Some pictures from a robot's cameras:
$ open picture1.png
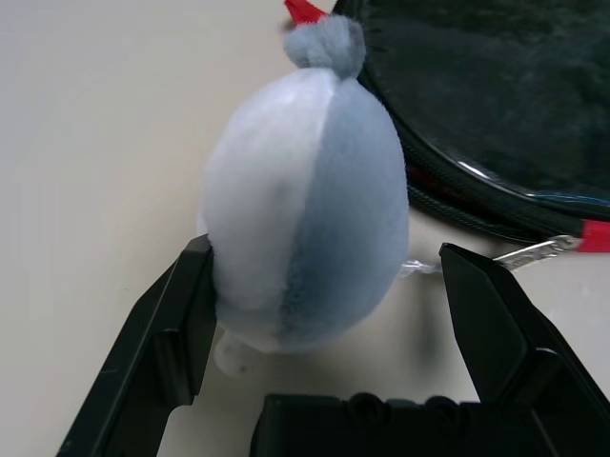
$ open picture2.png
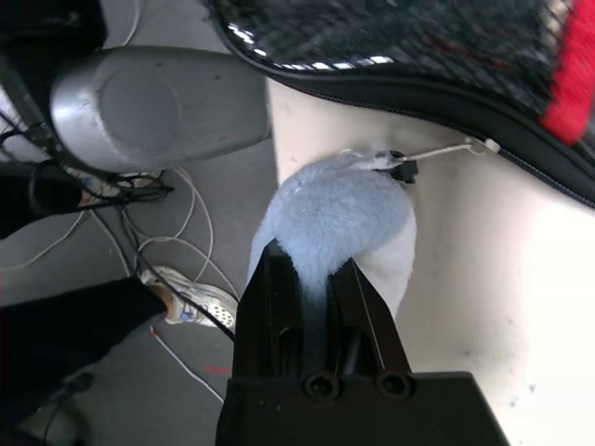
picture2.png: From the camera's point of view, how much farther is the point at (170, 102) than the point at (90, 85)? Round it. 0.03 metres.
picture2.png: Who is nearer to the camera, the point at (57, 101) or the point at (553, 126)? The point at (553, 126).
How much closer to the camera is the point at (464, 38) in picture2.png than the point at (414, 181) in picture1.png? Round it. 0.03 metres.
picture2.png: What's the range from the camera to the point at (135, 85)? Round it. 0.22 metres.
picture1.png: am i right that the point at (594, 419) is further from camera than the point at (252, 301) No.
